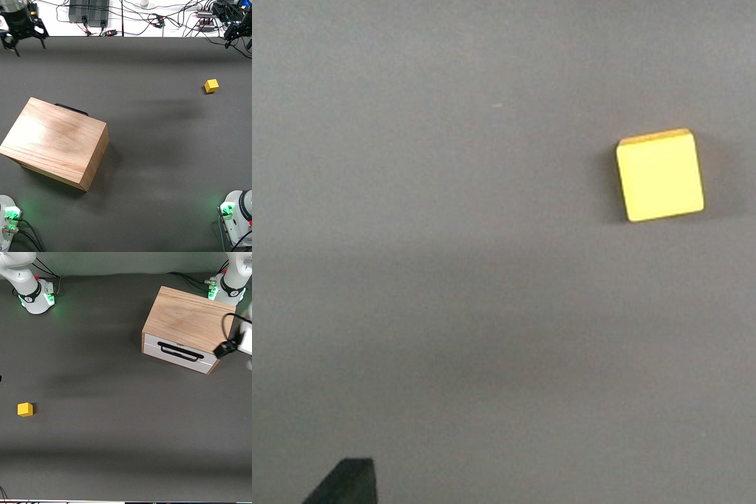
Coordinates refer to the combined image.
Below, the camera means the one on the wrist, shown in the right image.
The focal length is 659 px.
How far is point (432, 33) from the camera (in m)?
0.453
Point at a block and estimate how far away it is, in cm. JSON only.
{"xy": [659, 174], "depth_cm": 41.8}
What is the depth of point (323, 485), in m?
0.135
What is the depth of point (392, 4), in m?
0.450
